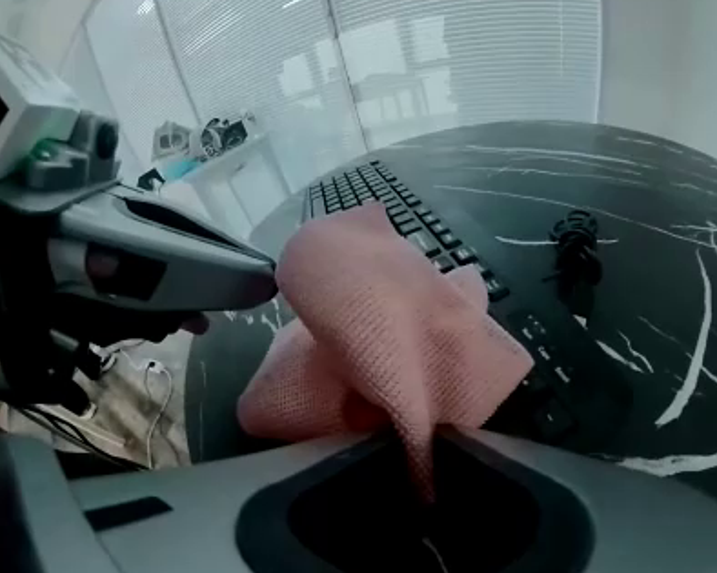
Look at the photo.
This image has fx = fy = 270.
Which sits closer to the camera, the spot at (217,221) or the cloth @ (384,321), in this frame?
the cloth @ (384,321)
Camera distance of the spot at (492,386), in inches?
4.0 in
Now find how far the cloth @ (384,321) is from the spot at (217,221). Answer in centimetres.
138.2 cm
